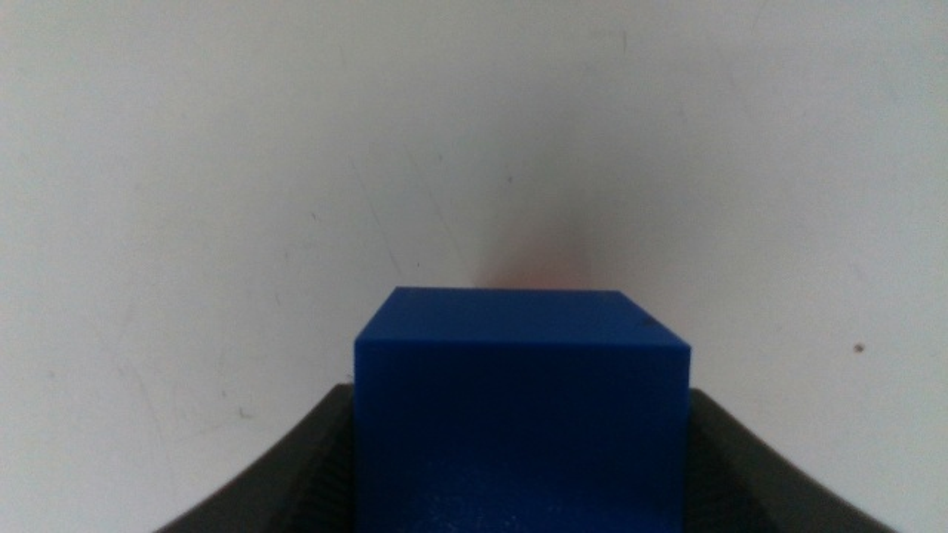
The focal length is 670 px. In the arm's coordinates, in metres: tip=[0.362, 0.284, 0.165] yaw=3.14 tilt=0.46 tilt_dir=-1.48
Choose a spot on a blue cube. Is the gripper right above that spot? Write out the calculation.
Blue cube: at (522, 388)
Spot straight below the gripper: (505, 450)
Gap right in the image ~ 0.003 m
Gap up in the image ~ 0.011 m
Image right, in the arm's axes = (cos(yaw), sin(yaw)) = (cos(3.14), sin(3.14)) = (-1.000, 0.002)
Image up, in the arm's axes = (-sin(yaw), cos(yaw)) = (-0.002, -1.000)
Move = gap right * image right + gap up * image up = 0.003 * (-1.000, 0.002) + 0.011 * (-0.002, -1.000) = (-0.003, -0.011) m
Target = tip + move = (0.362, 0.284) + (-0.003, -0.011) = (0.359, 0.273) m
Length of the move = sqrt((-0.003)**2 + (-0.011)**2) = 0.011 m
Lined up (within 0.02 m)? 0.011 < 0.02, so yes
